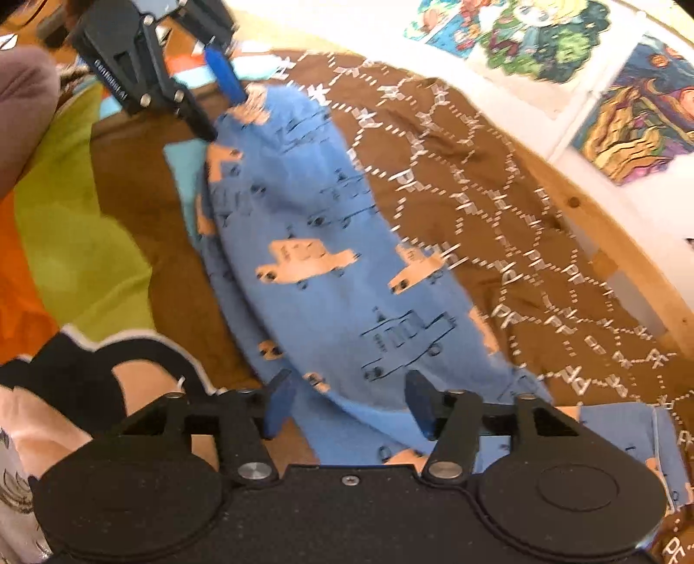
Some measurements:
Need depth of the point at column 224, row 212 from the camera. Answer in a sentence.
The distance from the camera to the point at column 224, row 212 is 23.9 centimetres.
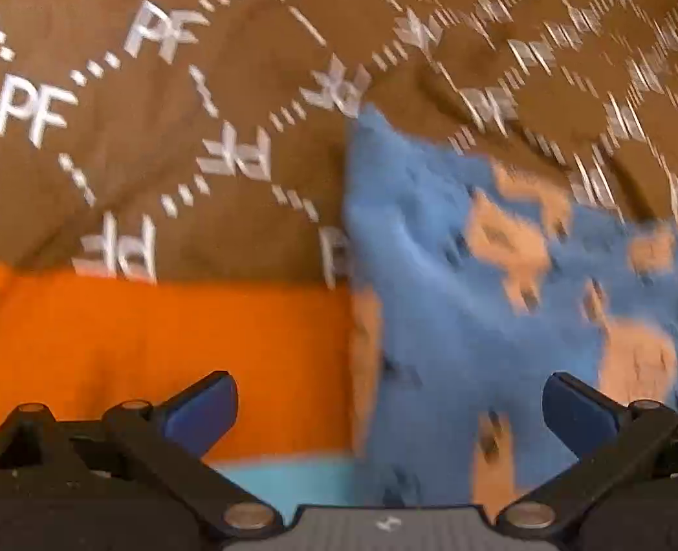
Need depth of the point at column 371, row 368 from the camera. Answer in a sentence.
The distance from the camera to the point at column 371, row 368 is 14.9 centimetres.
